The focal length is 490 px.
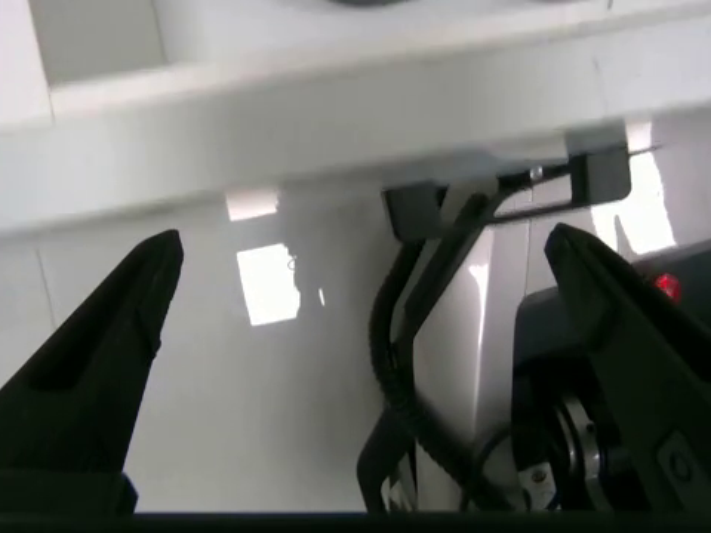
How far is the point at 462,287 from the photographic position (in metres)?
0.399

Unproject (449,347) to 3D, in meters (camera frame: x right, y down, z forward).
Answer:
(0.078, 0.068, 0.411)

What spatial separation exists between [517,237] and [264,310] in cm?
28.7

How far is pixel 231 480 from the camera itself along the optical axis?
59.8cm

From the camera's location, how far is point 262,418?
580 mm

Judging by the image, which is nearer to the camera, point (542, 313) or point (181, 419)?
point (542, 313)

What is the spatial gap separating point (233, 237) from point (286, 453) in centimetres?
27.6

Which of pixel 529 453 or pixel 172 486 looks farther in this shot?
pixel 172 486

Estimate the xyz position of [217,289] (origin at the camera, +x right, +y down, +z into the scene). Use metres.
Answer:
(-0.155, 0.026, 0.532)

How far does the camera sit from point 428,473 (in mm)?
413

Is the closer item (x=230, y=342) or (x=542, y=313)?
(x=542, y=313)

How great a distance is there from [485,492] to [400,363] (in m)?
0.122

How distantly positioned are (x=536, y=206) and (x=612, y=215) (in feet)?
0.309

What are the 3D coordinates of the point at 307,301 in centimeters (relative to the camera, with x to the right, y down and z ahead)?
(-5.6, 4.0, 54.4)

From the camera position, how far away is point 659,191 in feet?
1.420

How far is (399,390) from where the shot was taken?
416 mm

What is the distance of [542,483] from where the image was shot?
0.444 metres

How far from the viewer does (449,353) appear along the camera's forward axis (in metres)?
0.412

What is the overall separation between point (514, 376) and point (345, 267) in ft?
0.677

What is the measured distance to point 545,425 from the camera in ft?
1.499

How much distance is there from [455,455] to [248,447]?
0.971 ft
